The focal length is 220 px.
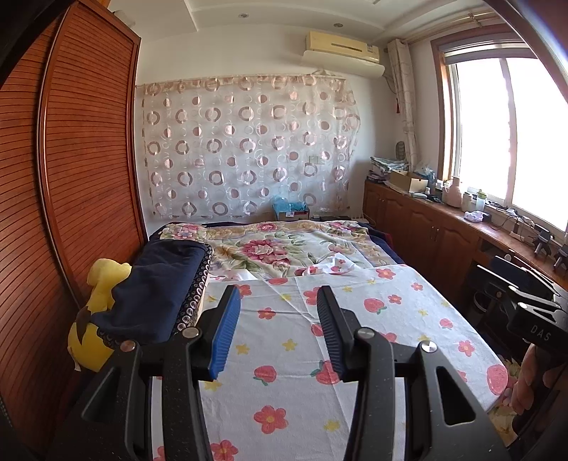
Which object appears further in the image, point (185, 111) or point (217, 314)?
point (185, 111)

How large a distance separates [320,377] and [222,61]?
2.325 m

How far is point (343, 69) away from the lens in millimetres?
1627

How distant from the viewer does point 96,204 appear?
2.248 feet

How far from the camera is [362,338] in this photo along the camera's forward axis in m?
0.071

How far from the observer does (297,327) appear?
0.359m

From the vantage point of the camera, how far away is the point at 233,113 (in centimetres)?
174.5

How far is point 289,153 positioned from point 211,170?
75.5cm

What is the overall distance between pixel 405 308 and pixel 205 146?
1984 mm

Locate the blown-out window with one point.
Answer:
(525,128)

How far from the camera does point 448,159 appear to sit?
143.5 centimetres

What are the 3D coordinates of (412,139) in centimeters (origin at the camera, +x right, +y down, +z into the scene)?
(130.1, -96.2, 168.7)

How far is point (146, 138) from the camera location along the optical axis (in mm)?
1663

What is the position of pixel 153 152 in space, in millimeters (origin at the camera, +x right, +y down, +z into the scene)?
(-1191, -822, 1735)

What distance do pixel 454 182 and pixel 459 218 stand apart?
1.423 feet

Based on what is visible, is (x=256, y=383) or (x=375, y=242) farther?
(x=375, y=242)

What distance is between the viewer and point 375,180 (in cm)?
201.9
